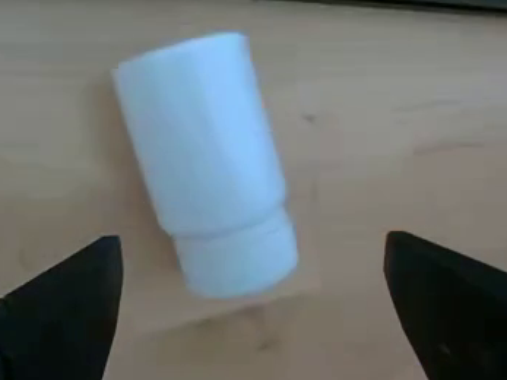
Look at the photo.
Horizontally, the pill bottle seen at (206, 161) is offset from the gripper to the left.
